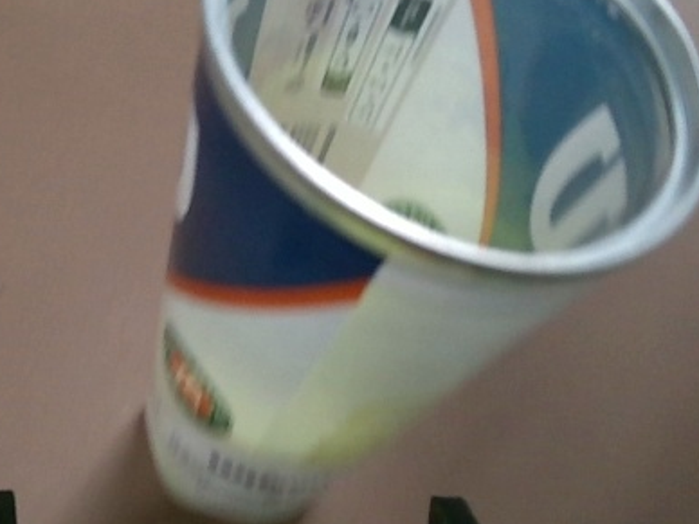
The camera sees pixel column 314, row 346 at a depth of 12.4 cm.
Pixel column 159, row 18 has a depth from the camera of 36.6 cm.
Of pixel column 103, row 397 and pixel column 307, row 357, the one sitting further away is pixel column 103, row 397.
Of pixel column 571, row 391 and pixel column 580, row 179, the one nearer the lens is pixel column 580, row 179.
The picture puts pixel column 44, row 370 at a depth of 26.0 cm.
